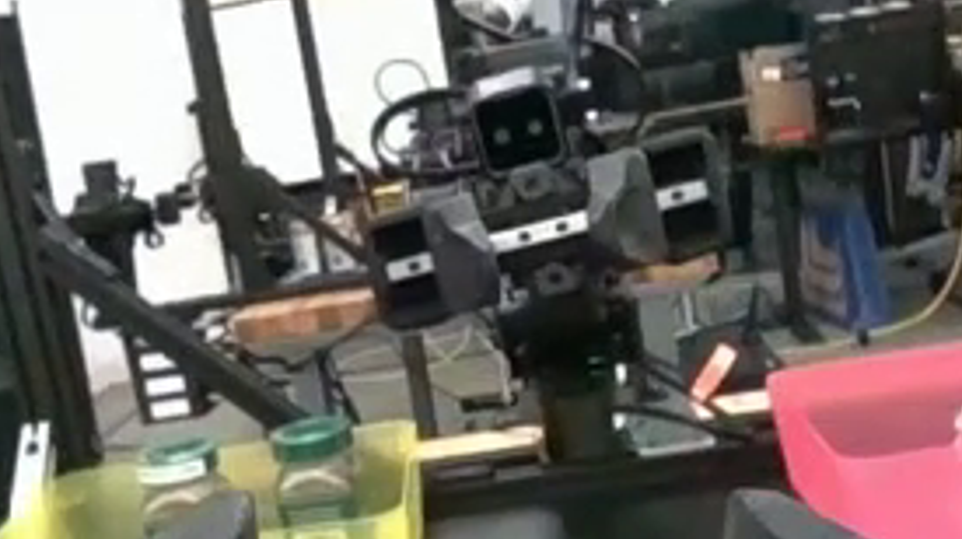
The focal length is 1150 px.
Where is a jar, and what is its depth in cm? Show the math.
Location: (313, 446)
Endpoints: (309, 418), (320, 522)
Size in the image = √((320 - 309)² + (522 - 418)²) = 105 px
True size ≈ 5.7 cm
Distance = focal length · true size / size in the image = 1150 · 5.7 / 105 = 62.4 cm
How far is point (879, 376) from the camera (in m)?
0.704
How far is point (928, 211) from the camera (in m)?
4.314
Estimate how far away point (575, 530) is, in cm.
70.9
